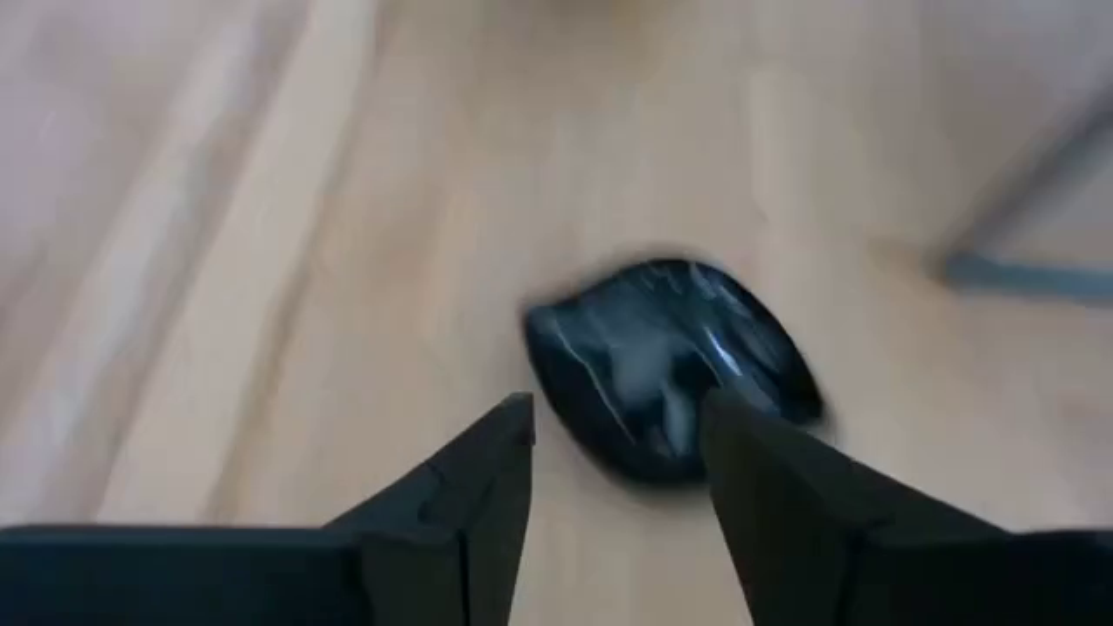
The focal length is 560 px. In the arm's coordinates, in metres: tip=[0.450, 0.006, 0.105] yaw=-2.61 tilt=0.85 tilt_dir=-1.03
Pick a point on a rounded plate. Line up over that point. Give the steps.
Rounded plate: at (670, 364)
Where the gripper would land: (590, 504)
Error right in the picture ~ 0.027 m
Error up in the picture ~ 0.042 m
Picture right, in the arm's axes = (cos(yaw), sin(yaw)) = (cos(-2.61), sin(-2.61)) = (-0.862, -0.507)
Picture up, in the arm's axes = (-sin(yaw), cos(yaw)) = (0.507, -0.862)
Move = error right * picture right + error up * picture up = 0.027 * (-0.862, -0.507) + 0.042 * (0.507, -0.862) = (-0.002, -0.050) m
New position = tip + move = (0.450, 0.006) + (-0.002, -0.050) = (0.448, -0.044) m
Distance to move = sqrt((-0.002)**2 + (-0.050)**2) = 0.050 m
Lined up already (within 0.02 m)? 0.050 >= 0.02, so no
